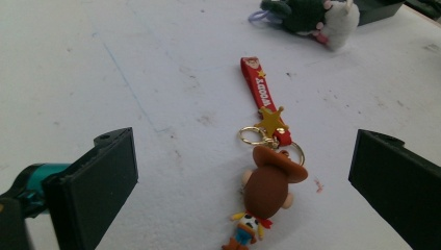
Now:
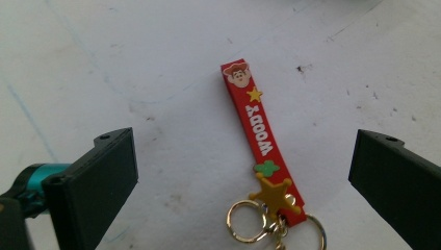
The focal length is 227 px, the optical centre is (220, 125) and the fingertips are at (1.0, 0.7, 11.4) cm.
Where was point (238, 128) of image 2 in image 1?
[248, 92]
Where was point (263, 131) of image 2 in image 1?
[265, 94]
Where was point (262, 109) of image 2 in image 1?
[265, 82]
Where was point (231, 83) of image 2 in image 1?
[247, 65]
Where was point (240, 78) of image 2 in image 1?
[253, 64]
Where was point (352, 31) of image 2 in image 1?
[320, 64]
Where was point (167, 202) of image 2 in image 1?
[199, 119]
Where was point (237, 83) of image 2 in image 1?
[251, 66]
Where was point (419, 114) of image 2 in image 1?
[363, 111]
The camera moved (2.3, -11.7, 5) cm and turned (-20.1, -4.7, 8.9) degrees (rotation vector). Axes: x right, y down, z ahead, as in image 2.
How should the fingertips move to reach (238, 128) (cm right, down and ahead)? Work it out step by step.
Match in image 1: (248, 92)
Lens distortion: small
Without the rotation = (248, 92) rotated by (20.1, 4.7, -8.9) degrees = (259, -5)
Shift in y = -5 - 128 = -133 px
Pixels from centre = -5 - 125 = -130 px
Depth = (focal length * move down - pixels from centre * move ahead) / shift = (227 * (-11.7) - (-130) * 5) / (-133) = (-2655.9 - (-650)) / (-133) = -2005.9 / (-133) = 15.1 cm
Right of the camera = (x - centre x) * depth / focal length = (238 - 220) * 15.1 / 227 = 1.2 cm
Down from the camera = (y - centre y) * depth / focal length = (128 - 125) * 15.1 / 227 = 0.2 cm
From the fingertips = (right, down, depth) - fingertips = (1.2, 0.2, 15.1) - (1.0, 0.7, 11.4) = (0.2, -0.5, 3.7) cm
Would the fingertips close on that exact spot? no
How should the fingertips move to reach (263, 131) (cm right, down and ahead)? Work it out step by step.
Match in image 1: (265, 94)
Lens distortion: small
Without the rotation = (265, 94) rotated by (20.1, 4.7, -8.9) degrees = (279, -6)
Shift in y = -6 - 131 = -137 px
Pixels from centre = -6 - 125 = -131 px
Depth = (focal length * move down - pixels from centre * move ahead) / shift = (227 * (-11.7) - (-131) * 5) / (-137) = (-2655.9 - (-655)) / (-137) = -2000.9 / (-137) = 14.6 cm
Right of the camera = (x - centre x) * depth / focal length = (263 - 220) * 14.6 / 227 = 2.8 cm
Down from the camera = (y - centre y) * depth / focal length = (131 - 125) * 14.6 / 227 = 0.4 cm
From the fingertips = (right, down, depth) - fingertips = (2.8, 0.4, 14.6) - (1.0, 0.7, 11.4) = (1.8, -0.3, 3.2) cm
Would the fingertips close on that exact spot? no
